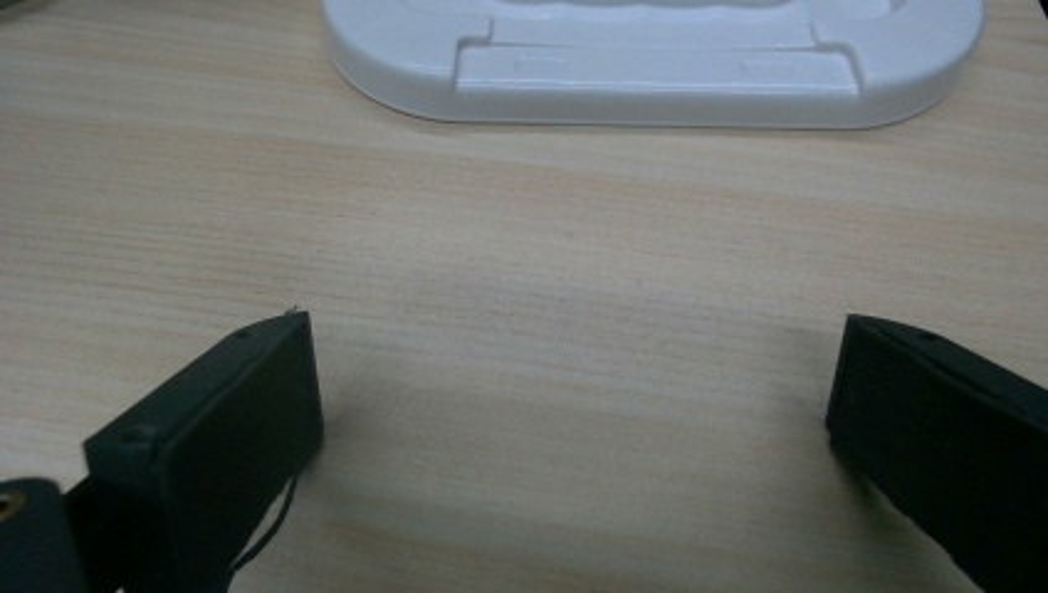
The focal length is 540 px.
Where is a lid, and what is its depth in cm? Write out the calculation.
Location: (656, 60)
Edges: (337, 64), (960, 64)
Span in pixels = 960 - 337 = 623 px
Real span ≈ 14.8 cm
Depth = focal length × real span / span in pixels = 540 × 14.8 / 623 = 12.8 cm
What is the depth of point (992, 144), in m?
0.129
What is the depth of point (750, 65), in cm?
12.6
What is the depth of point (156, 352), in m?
0.104
